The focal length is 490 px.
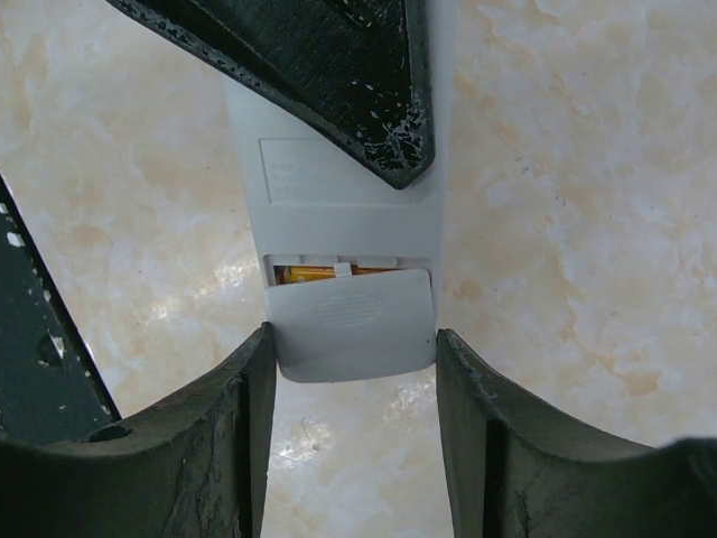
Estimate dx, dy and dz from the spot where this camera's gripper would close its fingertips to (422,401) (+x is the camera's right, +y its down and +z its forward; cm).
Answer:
(3.6, 5.3, 12.3)

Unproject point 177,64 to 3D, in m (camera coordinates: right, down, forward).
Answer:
(-0.098, -0.111, 0.266)

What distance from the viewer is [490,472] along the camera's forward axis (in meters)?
0.077

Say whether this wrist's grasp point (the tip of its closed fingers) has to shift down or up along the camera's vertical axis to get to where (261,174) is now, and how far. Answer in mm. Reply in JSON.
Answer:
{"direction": "up", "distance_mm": 45}

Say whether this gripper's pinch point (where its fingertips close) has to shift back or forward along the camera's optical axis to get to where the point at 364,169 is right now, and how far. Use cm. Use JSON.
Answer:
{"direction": "back", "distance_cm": 2.8}

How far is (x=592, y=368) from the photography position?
0.269 meters

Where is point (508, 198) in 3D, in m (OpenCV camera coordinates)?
(0.083, -0.039, 0.265)

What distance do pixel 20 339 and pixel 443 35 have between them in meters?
0.283

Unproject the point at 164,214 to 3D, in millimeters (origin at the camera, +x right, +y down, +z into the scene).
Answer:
(-107, -30, 270)

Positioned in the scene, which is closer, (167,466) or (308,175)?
(167,466)

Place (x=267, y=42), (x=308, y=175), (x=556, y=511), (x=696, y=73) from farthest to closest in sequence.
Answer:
(x=696, y=73)
(x=308, y=175)
(x=267, y=42)
(x=556, y=511)

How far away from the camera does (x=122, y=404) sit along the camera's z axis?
27.6 cm

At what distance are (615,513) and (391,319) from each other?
10.4 cm

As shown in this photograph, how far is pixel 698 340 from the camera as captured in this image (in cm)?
26.6

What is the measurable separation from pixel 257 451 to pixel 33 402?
9.35 inches

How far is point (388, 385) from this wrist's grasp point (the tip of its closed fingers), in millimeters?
132

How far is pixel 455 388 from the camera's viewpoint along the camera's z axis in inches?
4.23

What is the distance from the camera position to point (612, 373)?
0.881ft

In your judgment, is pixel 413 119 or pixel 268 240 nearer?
pixel 413 119

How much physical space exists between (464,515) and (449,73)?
0.309 ft

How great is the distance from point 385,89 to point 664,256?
236 mm

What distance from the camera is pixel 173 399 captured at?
92 mm

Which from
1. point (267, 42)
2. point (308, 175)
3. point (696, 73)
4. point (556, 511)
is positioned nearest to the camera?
point (556, 511)

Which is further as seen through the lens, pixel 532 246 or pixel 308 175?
pixel 532 246

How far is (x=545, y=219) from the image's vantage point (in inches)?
10.44

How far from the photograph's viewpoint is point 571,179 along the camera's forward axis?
0.865 ft

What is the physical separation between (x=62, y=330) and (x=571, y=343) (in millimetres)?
286
